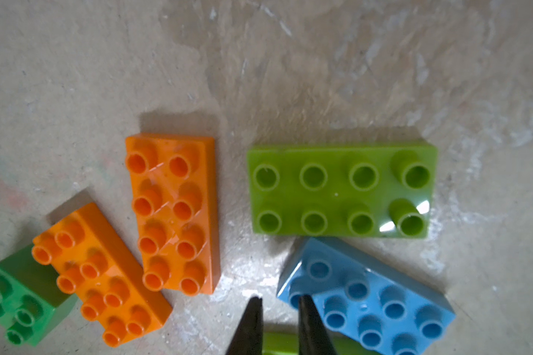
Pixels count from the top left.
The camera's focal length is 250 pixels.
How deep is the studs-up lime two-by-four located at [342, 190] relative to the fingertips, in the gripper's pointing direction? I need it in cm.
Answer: 1.2 cm
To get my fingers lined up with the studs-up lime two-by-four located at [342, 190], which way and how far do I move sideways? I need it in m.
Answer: 0.021 m right
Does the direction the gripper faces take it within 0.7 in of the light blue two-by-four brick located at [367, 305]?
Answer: no
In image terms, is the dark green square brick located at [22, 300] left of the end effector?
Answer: yes
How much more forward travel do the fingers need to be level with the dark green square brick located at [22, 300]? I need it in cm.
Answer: 1.4 cm
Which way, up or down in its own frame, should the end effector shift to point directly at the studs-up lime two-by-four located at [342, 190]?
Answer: up
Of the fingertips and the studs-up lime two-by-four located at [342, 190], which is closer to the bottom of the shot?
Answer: the fingertips
